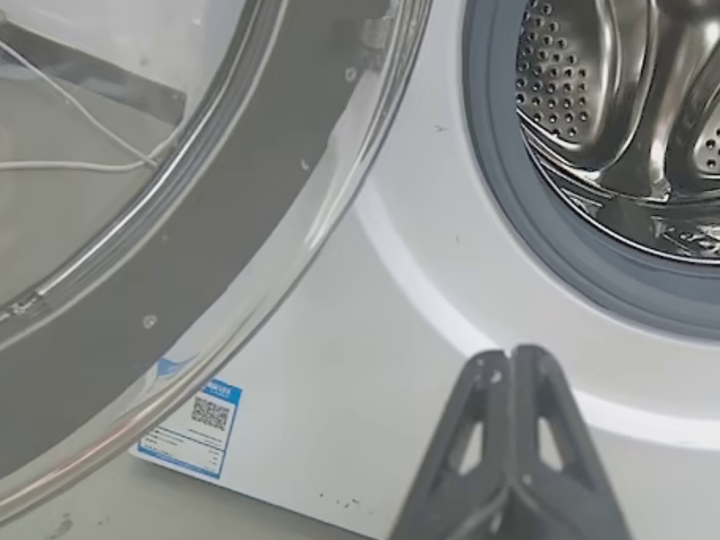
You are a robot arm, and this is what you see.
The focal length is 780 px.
Quick check: how far is the spot at pixel (580, 105) from the spot at pixel (457, 199)?
a. 0.65 m
b. 0.38 m
Answer:
b.
Tell me the distance from the camera to the spot at pixel (523, 277).
a. 0.24 m
b. 0.49 m
Answer:
b.
If I drew a straight line from the spot at pixel (210, 483) to the spot at pixel (523, 277), how long would it be?
a. 0.76 m
b. 0.35 m
c. 0.16 m
Answer:
b.
Is the spot at pixel (95, 525) nearer the camera than the spot at pixel (457, 199), or is it the reverse?
a. the spot at pixel (95, 525)
b. the spot at pixel (457, 199)
Answer:
b.
How far apart are the spot at pixel (458, 93) and the spot at pixel (95, 525) in real space, point to point?
a. 0.44 m
b. 0.87 m
Answer:
a.
From where this photo was taken, how far away is the spot at pixel (180, 483)?
a. 0.32 m
b. 1.48 m
c. 0.69 m
Answer:
c.
Report the depth value at the spot at pixel (458, 93).
a. 0.45 m
b. 0.65 m
c. 0.22 m
d. 0.31 m
Answer:
a.
How much distance separates the camera from the spot at pixel (580, 105)?
a. 0.80 m
b. 2.93 m
c. 1.90 m
d. 1.23 m
Answer:
a.
